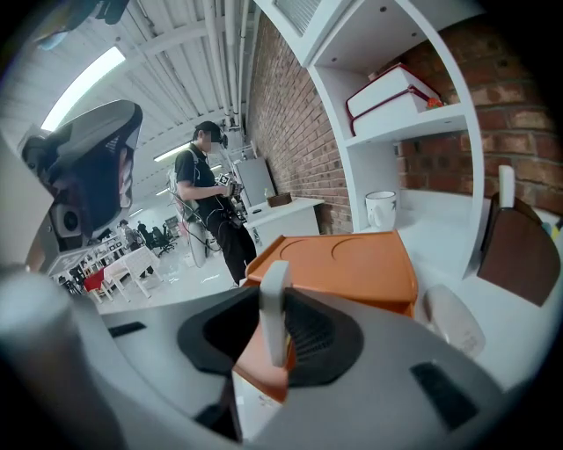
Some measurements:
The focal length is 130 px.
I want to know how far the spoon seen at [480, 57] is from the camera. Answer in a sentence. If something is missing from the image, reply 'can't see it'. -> can't see it
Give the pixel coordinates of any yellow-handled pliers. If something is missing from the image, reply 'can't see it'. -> can't see it
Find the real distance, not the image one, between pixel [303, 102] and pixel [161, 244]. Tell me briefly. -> Approximately 504.2 cm.
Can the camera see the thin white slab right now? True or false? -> True
